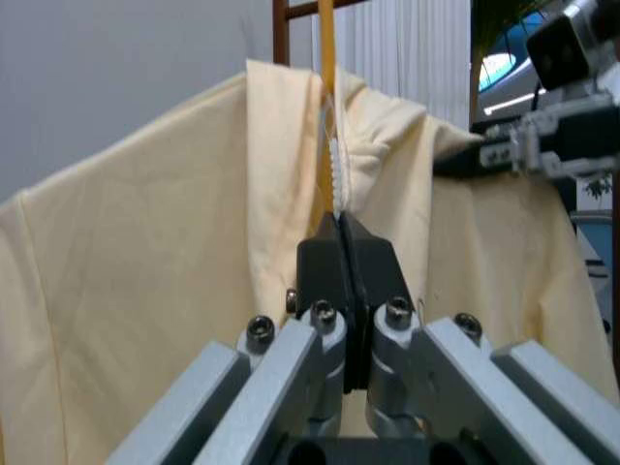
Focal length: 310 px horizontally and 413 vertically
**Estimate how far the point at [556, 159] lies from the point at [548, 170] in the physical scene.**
approx 7 millimeters

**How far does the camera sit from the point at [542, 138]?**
Depth: 218 millimeters.

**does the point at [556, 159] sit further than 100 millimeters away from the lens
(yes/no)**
yes

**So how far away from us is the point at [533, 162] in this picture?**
Its depth is about 216 millimeters.

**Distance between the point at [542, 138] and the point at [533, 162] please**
Best guess: 15 millimeters.

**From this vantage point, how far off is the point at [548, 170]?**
I'd estimate 218 millimeters.

